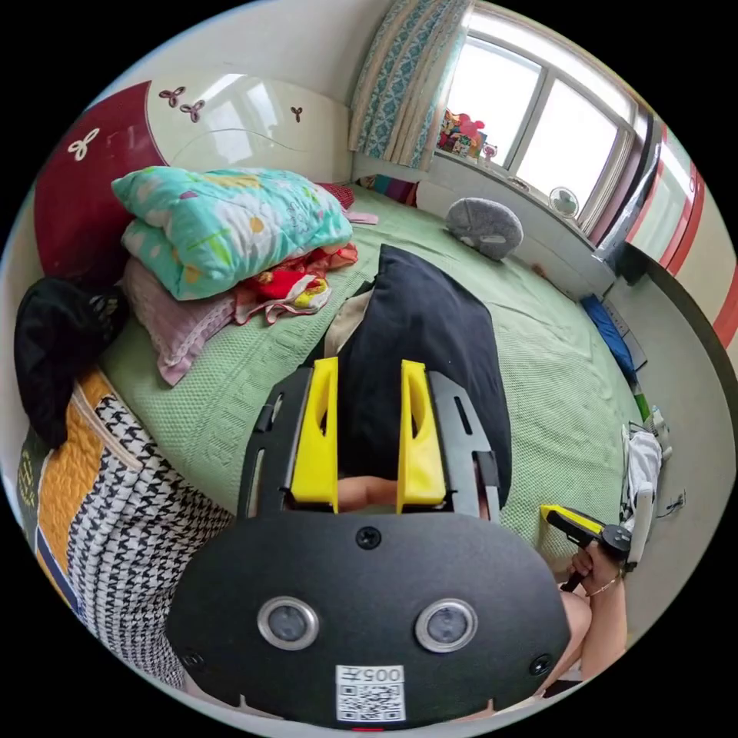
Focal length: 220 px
- Of the spot at pixel column 280, row 295 and the spot at pixel column 519, row 330, which sits deeper in the scene?
= spot at pixel column 519, row 330
- Depth ordering question: the spot at pixel column 232, row 360 in front of the spot at pixel column 489, row 221 relative to the camera? Yes or no?
= yes
- From where this photo was taken, how far away is the spot at pixel column 330, row 342, in metres? Leave out the unit.
= 0.267
- How far from the spot at pixel column 330, row 342 is the spot at pixel column 232, row 360, in metres? Leave out the unit.
= 0.186
